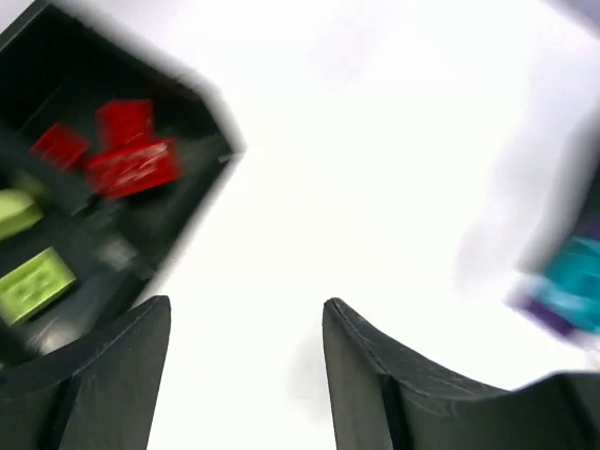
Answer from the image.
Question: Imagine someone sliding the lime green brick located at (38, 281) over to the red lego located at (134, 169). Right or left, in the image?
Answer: right

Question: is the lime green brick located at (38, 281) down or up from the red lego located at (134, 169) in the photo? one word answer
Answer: down

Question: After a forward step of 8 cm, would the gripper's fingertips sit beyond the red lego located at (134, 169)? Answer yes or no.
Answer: no

